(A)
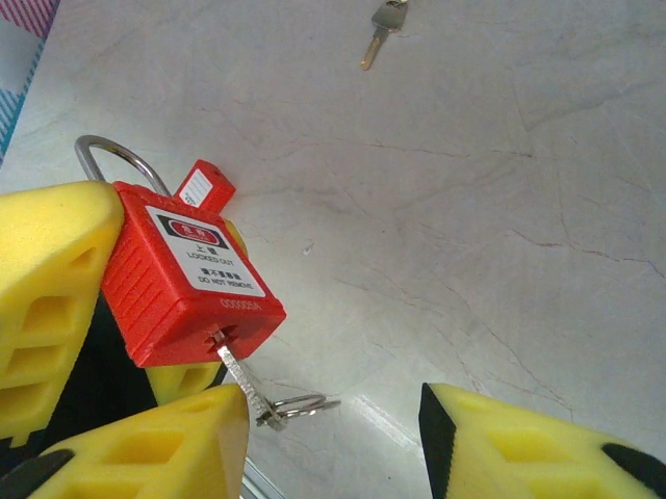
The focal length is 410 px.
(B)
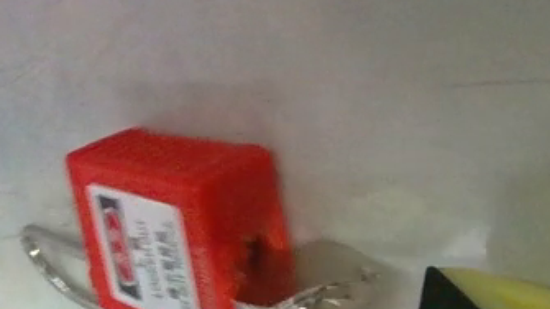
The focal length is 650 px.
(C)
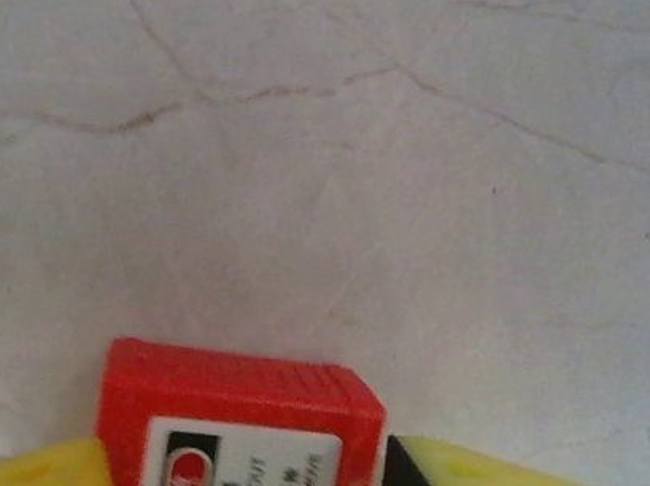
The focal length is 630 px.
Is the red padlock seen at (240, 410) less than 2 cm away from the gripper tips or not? yes
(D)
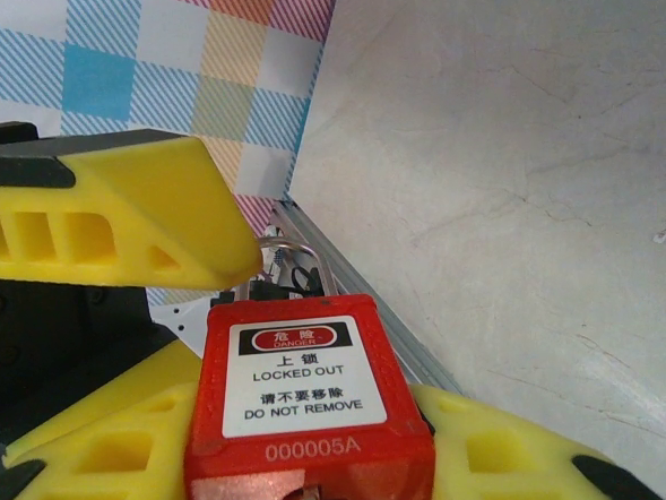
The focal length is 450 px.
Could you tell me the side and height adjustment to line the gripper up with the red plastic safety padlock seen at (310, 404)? 0.1 cm right, 1.5 cm up
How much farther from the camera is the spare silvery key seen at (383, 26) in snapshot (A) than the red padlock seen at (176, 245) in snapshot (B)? 17.6 cm
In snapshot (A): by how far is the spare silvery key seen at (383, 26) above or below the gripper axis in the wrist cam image 8.9 cm up
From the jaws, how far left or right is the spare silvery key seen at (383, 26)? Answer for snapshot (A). 3.7 cm right
